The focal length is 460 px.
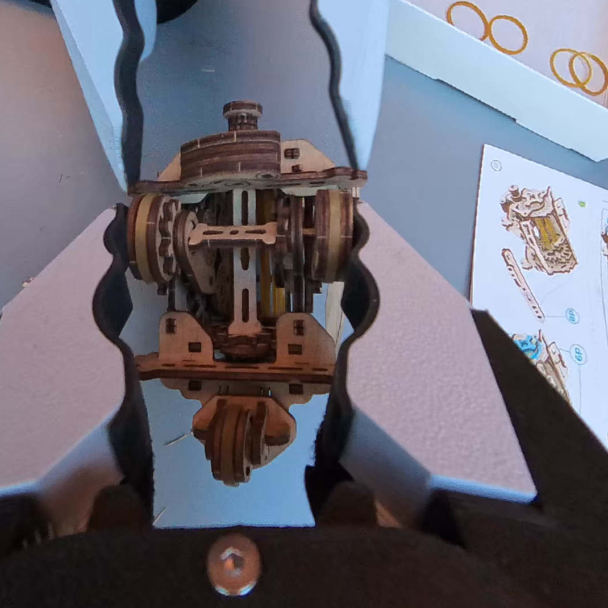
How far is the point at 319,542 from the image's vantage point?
5.7 centimetres

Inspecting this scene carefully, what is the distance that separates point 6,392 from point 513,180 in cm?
26.7

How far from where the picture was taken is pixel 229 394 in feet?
0.47

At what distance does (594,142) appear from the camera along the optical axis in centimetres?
27.4

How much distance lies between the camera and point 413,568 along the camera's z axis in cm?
5.6

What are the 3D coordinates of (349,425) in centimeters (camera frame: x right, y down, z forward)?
(0.6, 1.8, 7.5)

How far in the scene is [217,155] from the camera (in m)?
0.12

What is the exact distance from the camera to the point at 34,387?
72 mm

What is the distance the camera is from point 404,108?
0.25m

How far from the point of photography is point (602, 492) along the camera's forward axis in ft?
0.23

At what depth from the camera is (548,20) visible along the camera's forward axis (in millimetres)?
293

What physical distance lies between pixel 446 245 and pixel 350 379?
18.2 cm

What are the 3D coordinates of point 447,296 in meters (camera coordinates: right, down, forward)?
(0.028, -0.003, 0.100)

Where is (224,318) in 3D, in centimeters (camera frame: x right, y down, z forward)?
(-2.7, 0.4, 14.9)
